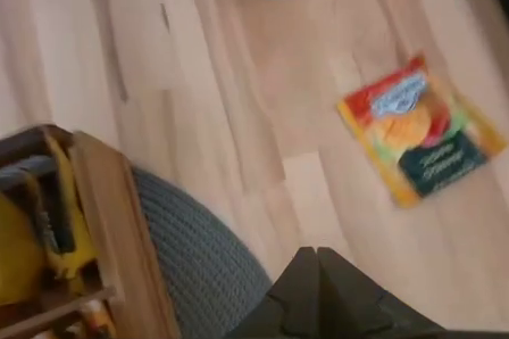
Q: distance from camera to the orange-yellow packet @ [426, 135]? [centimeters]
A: 21.0 centimeters, roughly.
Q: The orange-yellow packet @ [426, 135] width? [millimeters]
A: About 62 millimeters across.
